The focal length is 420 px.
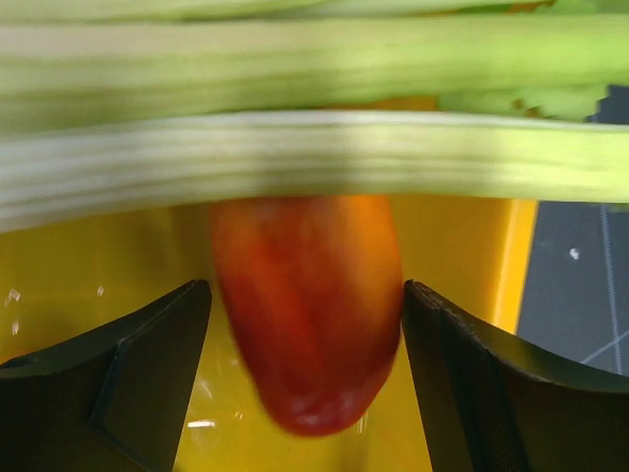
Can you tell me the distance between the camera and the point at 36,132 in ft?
0.260

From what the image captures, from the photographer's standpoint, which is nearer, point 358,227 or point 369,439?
point 358,227

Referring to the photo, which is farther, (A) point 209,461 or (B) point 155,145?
(A) point 209,461

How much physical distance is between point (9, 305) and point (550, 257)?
0.788 feet

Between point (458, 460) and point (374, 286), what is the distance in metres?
0.044

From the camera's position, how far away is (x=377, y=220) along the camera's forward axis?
11.5 centimetres

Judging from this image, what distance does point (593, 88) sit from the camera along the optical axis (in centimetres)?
10.0

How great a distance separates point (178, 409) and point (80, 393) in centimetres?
5.4

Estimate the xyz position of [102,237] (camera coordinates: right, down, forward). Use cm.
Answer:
(-7.1, 0.1, 13.8)

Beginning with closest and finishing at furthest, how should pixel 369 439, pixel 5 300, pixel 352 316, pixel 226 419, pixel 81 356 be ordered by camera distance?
pixel 81 356 → pixel 352 316 → pixel 5 300 → pixel 226 419 → pixel 369 439

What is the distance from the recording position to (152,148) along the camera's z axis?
0.271 feet

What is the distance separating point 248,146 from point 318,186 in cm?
1.7

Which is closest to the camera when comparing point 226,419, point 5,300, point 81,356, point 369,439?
point 81,356

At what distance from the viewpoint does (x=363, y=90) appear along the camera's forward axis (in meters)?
0.090

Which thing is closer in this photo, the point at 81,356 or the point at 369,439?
the point at 81,356

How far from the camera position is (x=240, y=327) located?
0.375 feet

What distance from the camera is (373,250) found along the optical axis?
0.371ft

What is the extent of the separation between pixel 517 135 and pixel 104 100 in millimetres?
86

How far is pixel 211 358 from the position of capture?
0.528ft

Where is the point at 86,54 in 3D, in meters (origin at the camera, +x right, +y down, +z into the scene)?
(-0.043, -0.034, 0.078)

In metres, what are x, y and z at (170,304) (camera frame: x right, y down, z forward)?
(-0.039, 0.018, 0.112)

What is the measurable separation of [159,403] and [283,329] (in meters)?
0.035

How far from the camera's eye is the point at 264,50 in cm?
8.4
